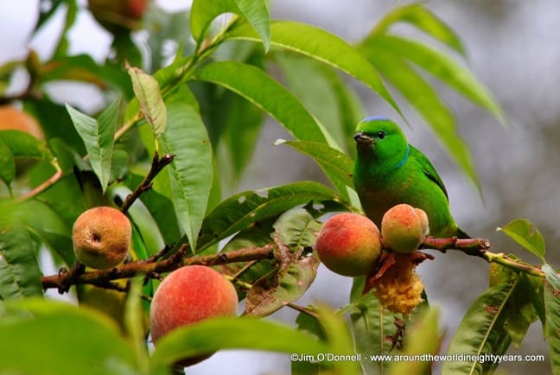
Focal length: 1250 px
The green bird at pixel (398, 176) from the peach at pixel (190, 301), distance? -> 9.6 inches
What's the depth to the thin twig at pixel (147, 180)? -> 27.3 inches
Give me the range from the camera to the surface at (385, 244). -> 27.0 inches
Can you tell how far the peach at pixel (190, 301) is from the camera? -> 25.7 inches
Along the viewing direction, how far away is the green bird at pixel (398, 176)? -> 33.5 inches
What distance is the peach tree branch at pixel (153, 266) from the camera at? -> 28.1 inches
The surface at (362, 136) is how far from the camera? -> 35.1 inches
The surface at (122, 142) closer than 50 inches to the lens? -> yes
